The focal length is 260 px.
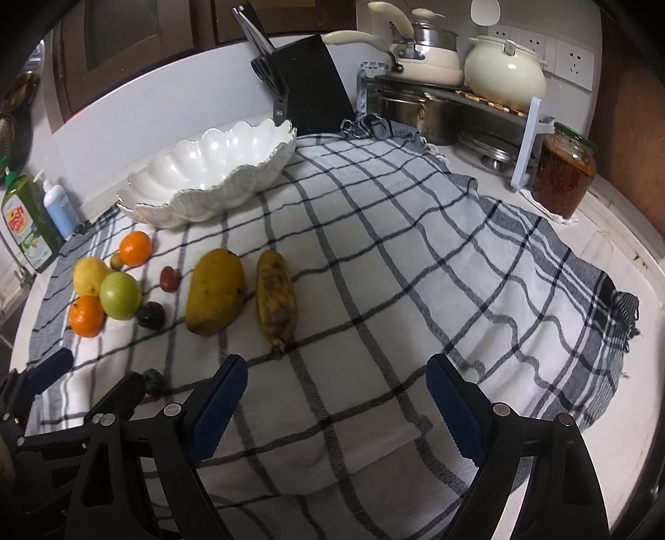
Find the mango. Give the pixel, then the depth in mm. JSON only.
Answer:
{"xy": [214, 291], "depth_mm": 176}

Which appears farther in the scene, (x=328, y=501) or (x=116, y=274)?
(x=116, y=274)

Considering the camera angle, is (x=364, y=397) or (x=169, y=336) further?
(x=169, y=336)

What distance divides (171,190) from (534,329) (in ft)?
1.73

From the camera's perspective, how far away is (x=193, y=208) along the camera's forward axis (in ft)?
0.77

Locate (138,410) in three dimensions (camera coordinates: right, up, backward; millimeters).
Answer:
(-157, -99, -141)

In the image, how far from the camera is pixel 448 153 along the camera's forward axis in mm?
425

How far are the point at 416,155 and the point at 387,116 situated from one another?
0.525 ft

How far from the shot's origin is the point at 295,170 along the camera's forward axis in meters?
0.37

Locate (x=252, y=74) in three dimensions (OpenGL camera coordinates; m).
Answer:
(-0.178, 0.446, -0.384)

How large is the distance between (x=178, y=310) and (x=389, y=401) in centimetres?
19.2

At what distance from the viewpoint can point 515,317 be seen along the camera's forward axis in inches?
7.03

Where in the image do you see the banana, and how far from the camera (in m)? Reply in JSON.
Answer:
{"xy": [274, 297], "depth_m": 0.178}

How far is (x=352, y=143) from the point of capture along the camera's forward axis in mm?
438

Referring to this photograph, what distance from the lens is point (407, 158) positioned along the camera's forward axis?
371 mm

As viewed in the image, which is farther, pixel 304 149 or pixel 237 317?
pixel 304 149

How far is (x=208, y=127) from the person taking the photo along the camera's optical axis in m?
0.43

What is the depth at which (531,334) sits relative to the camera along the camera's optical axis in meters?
0.17

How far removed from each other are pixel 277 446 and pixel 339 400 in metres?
0.05
